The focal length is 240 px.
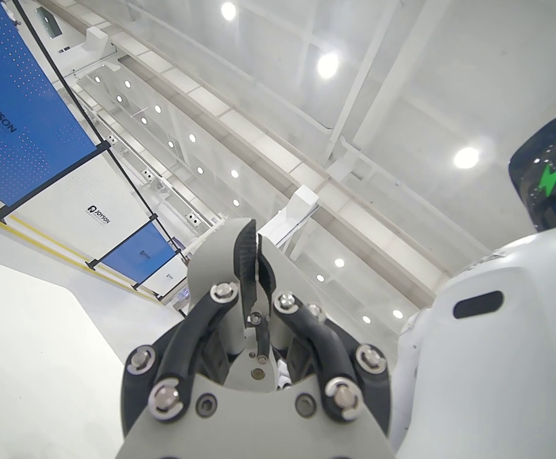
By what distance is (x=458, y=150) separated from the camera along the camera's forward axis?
3558mm

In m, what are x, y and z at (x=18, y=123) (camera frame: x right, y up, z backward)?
(-1.733, 0.722, -1.358)

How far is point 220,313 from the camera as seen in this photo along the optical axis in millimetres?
90

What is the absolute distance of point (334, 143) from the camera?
4912 millimetres

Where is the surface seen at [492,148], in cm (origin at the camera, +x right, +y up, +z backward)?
(291.5, 110.4, -319.7)

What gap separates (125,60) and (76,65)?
4.143ft

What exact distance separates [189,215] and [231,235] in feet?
23.02

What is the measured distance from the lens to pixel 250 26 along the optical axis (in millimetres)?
4656

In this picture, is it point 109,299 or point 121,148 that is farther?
point 121,148

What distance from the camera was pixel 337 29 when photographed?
361.3 centimetres

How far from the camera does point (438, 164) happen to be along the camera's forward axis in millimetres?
3956

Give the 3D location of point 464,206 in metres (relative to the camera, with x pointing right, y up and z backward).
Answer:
(3.266, 0.402, -4.143)

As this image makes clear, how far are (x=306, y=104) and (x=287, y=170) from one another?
139.3 centimetres

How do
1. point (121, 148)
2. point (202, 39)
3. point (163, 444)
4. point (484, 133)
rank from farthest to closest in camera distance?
point (121, 148) > point (202, 39) > point (484, 133) > point (163, 444)

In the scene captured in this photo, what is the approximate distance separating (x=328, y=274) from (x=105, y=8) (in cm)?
1004.7

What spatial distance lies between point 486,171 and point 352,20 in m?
2.98

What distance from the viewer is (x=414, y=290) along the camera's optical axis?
16.130ft

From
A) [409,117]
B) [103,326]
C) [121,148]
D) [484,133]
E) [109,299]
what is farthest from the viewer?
[121,148]

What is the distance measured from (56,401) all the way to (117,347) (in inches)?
84.75

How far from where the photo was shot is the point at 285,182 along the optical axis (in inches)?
216.99

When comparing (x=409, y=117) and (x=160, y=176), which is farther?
(x=160, y=176)

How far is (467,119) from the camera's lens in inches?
129.65

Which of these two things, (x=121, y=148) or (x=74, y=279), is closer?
(x=74, y=279)
